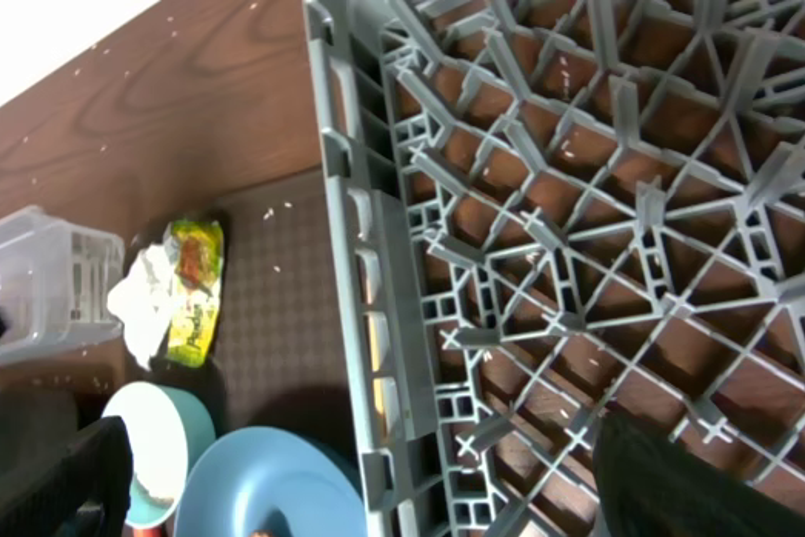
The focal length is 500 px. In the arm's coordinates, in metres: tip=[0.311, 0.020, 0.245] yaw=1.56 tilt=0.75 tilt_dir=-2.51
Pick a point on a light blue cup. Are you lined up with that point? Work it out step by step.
Light blue cup: at (163, 414)
Going straight down, the gripper lands at: (560, 385)
Error right in the image: about -0.323 m
Error up in the image: about -0.036 m
Image right, in the arm's axes = (cos(yaw), sin(yaw)) = (cos(1.56), sin(1.56)) = (0.011, 1.000)
Image up, in the arm's axes = (-sin(yaw), cos(yaw)) = (-1.000, 0.011)
Move = error right * image right + error up * image up = -0.323 * (0.011, 1.000) + (-0.036) * (-1.000, 0.011) = (0.032, -0.323) m
New position = tip + move = (0.311, 0.020) + (0.032, -0.323) = (0.343, -0.303) m
Length of the move = sqrt(0.032^2 + (-0.323)^2) = 0.325 m
Lined up (within 0.02 m)? 0.325 >= 0.02, so no
